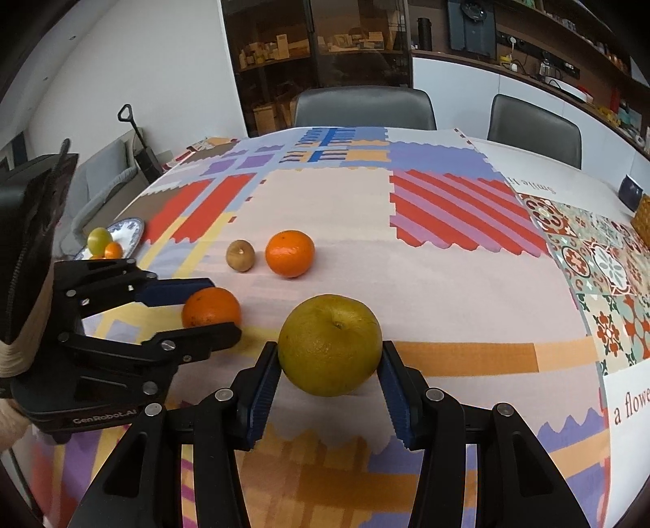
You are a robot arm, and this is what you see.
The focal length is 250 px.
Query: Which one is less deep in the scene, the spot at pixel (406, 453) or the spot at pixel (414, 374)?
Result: The spot at pixel (414, 374)
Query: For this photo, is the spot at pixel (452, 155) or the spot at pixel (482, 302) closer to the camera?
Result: The spot at pixel (482, 302)
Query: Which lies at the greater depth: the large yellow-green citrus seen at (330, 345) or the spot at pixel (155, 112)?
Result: The spot at pixel (155, 112)
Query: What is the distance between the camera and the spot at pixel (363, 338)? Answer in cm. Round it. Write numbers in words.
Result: Ten centimetres
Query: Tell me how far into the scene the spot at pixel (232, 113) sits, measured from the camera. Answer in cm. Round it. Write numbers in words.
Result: One hundred twenty-eight centimetres
